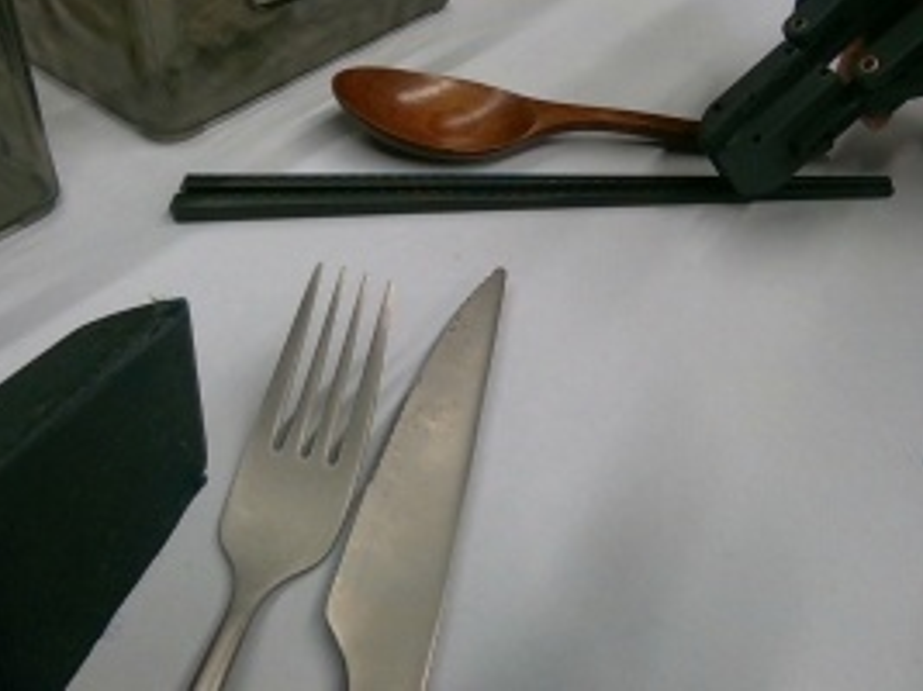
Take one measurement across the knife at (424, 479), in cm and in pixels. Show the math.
Real size ~ 1.9 cm
Edge pixels: (375, 470), (463, 487)
Apparent size = sqrt((463 - 375)**2 + (487 - 470)**2) = 90 px
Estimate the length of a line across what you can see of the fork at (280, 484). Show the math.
Real size ~ 2.4 cm
Edge pixels: (240, 470), (348, 508)
Apparent size = sqrt((348 - 240)**2 + (508 - 470)**2) = 114 px
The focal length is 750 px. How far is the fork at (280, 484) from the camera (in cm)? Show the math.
Depth = focal length * real size / apparent size = 750 * 2.4 / 114 = 15.8 cm
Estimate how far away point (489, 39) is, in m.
0.302
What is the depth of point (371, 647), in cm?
13.2
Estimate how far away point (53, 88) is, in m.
0.232
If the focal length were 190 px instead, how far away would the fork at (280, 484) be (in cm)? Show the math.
Depth = focal length * real size / apparent size = 190 * 2.4 / 114 = 4.0 cm
